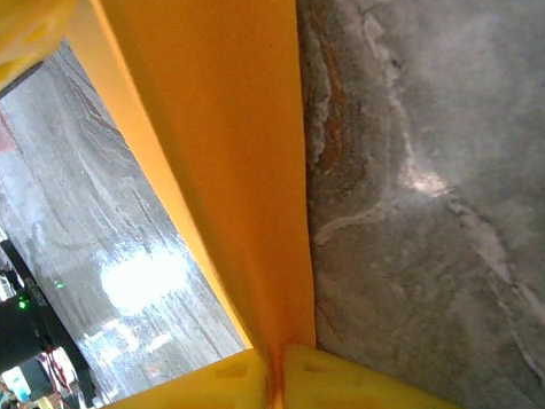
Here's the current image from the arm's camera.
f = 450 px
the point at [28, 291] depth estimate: 0.423 meters
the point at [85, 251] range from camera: 0.212 meters
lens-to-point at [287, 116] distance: 0.064 meters
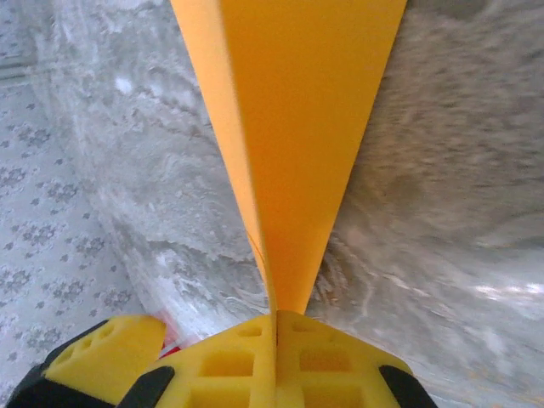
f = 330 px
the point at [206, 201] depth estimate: 0.214 meters
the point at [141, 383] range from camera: 0.059 meters
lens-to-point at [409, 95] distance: 0.088 meters
